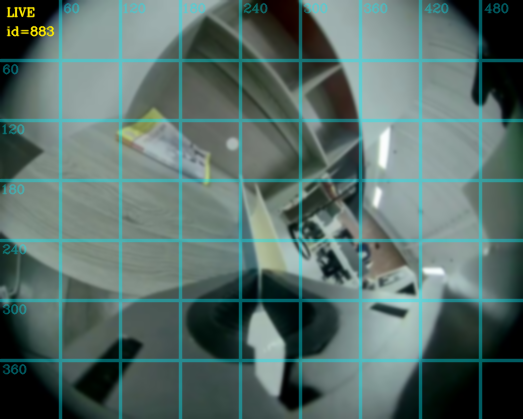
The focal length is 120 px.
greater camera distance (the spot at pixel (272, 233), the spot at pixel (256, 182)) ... The spot at pixel (256, 182).
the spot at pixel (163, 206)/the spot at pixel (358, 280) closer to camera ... The spot at pixel (163, 206).
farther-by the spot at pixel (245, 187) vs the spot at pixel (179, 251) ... 16.1 in.
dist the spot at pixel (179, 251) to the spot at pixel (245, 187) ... 17.5 in.
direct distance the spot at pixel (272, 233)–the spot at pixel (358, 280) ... 102.1 in.
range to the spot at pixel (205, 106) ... 12.3 in.
